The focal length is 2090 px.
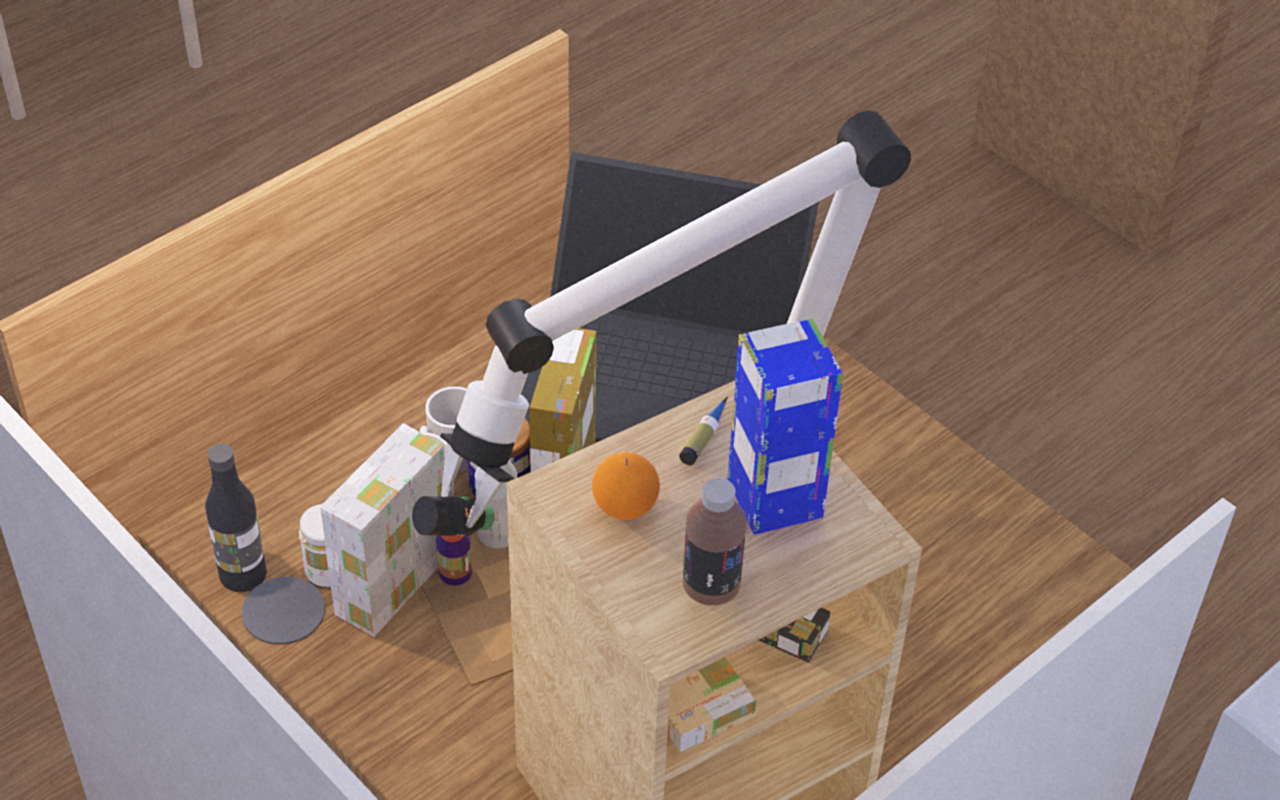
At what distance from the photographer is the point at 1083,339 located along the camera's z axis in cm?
389.8

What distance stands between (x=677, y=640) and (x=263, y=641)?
2.613ft

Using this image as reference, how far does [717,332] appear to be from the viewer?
2936mm

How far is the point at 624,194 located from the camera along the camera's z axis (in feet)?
9.58

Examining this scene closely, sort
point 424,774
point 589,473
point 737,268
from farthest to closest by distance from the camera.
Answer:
point 737,268
point 424,774
point 589,473

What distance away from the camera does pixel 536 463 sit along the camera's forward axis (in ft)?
8.61

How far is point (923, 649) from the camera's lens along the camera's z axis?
2.59m

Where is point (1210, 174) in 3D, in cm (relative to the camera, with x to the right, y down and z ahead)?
(115.6, -45.7, 422.7)

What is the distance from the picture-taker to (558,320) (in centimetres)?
230.2

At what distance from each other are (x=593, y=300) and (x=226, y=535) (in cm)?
58.4

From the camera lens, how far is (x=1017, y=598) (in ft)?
8.68

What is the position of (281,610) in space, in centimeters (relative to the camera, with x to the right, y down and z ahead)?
(-44.7, 26.2, 260.0)

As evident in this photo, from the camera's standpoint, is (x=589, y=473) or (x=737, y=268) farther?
(x=737, y=268)

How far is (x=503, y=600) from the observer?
103.17 inches

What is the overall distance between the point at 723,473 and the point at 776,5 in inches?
104.84

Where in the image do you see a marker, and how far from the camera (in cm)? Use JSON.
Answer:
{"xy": [702, 435], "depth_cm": 210.8}

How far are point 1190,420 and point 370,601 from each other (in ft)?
5.98

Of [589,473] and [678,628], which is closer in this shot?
[678,628]
